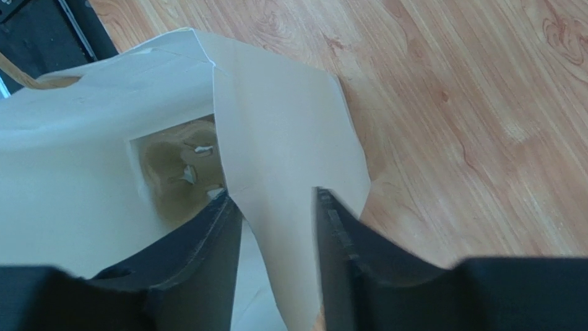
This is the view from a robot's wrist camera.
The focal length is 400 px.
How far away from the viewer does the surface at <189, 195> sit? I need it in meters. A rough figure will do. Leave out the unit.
0.42
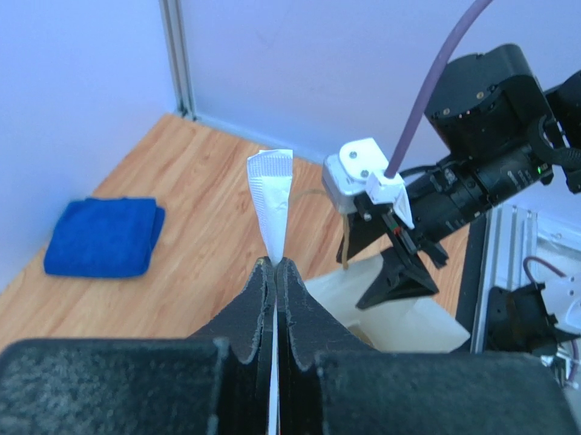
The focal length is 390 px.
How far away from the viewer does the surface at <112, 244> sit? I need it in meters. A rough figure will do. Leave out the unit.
0.65
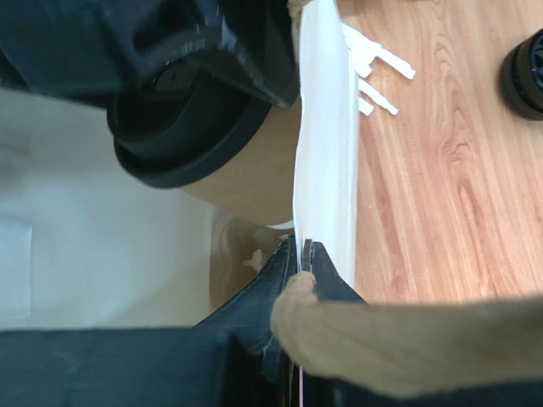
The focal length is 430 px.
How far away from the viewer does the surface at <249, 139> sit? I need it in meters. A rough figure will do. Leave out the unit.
0.17
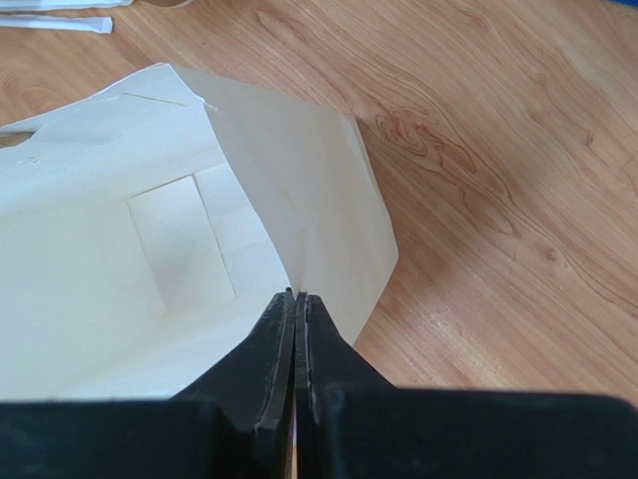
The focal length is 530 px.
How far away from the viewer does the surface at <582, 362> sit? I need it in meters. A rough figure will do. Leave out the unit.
0.39
